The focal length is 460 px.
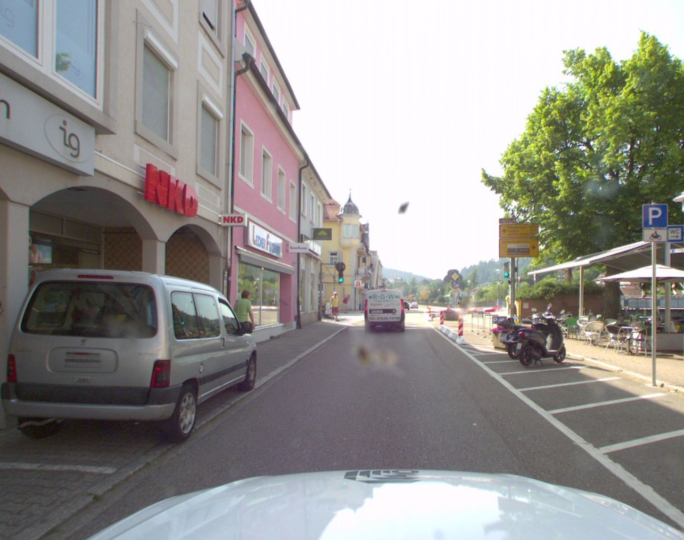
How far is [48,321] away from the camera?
15.4 feet

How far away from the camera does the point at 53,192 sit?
6114 mm

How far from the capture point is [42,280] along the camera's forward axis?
4.89 m

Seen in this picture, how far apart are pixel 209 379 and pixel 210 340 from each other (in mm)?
1020

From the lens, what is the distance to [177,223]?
9.51 m

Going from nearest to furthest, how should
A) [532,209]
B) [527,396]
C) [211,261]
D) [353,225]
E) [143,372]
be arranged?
[143,372], [527,396], [211,261], [532,209], [353,225]

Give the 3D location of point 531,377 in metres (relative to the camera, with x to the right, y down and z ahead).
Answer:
(3.54, 1.98, 8.17)

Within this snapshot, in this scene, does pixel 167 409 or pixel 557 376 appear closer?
pixel 167 409

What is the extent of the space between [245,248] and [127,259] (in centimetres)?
316

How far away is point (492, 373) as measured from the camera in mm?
8666

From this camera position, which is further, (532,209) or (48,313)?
(532,209)

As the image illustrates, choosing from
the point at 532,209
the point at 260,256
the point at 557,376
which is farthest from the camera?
the point at 532,209

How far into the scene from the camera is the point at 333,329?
21.2 meters

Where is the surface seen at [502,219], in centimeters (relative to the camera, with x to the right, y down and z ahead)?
(934, -283, 2597)

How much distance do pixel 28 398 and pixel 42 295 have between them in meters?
1.01

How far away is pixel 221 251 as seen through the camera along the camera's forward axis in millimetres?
11812

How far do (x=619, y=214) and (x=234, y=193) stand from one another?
604 inches

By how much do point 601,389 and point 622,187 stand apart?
14.9 meters

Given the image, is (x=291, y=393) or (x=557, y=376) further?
(x=557, y=376)

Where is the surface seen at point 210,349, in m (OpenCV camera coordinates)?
(-1.59, 0.97, 5.69)

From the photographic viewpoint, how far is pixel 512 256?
25.7m

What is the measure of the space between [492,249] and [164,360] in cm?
2432

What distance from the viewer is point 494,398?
6.53 m
